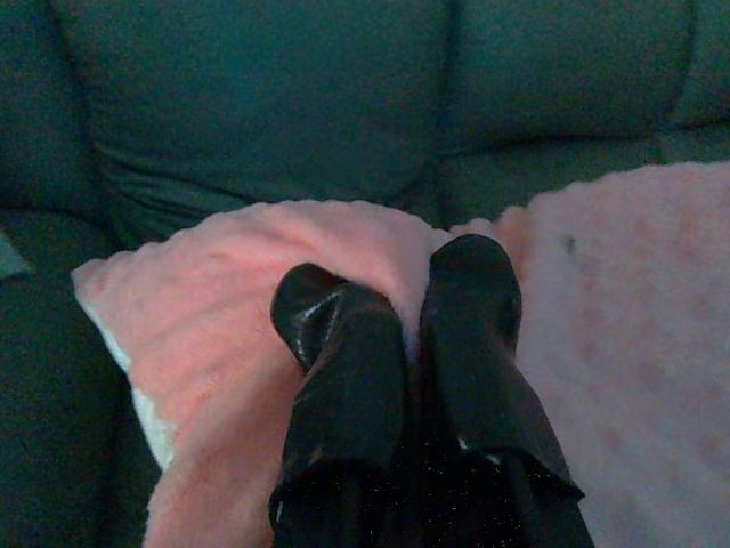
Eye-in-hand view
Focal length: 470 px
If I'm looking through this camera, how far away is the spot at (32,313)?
Somewhere near 43.3 centimeters.

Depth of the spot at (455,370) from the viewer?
It's about 6.2 centimeters away.

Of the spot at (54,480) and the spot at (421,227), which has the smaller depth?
Pretty sure it's the spot at (421,227).

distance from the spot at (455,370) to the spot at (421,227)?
I get 5.2 centimeters.

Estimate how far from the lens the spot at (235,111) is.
Approximately 55.4 centimeters.

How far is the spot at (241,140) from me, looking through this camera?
Around 57.1 centimeters.

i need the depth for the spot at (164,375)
Close to 11.9 centimeters.

